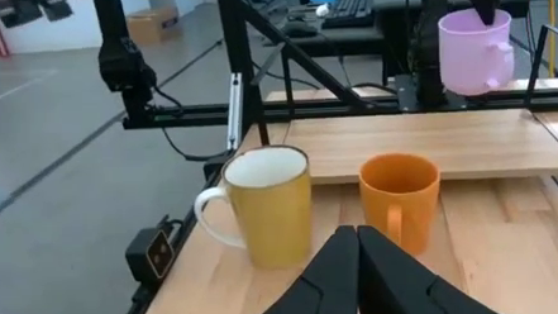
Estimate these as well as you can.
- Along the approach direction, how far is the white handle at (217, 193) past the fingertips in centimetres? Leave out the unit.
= 30.6
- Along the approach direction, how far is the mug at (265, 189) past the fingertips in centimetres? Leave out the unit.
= 28.6
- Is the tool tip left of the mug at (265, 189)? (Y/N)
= N
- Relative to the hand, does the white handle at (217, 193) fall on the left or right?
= left
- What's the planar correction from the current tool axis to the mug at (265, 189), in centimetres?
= 6.8 left; 10.6 down
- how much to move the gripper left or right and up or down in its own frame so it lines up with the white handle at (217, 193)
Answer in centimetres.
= 12.2 left; 11.9 down
